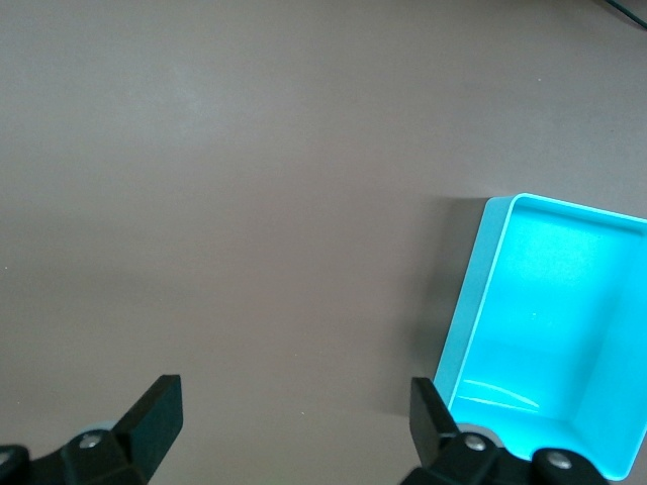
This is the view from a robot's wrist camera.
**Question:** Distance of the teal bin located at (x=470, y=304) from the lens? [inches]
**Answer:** 19.1 in.

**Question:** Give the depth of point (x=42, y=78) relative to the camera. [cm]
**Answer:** 53.0 cm.

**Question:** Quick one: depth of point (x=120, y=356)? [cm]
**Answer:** 59.8 cm.

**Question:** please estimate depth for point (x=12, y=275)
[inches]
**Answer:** 22.9 in.

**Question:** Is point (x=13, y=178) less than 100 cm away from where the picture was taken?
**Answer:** Yes.

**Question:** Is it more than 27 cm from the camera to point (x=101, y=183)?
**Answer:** Yes.

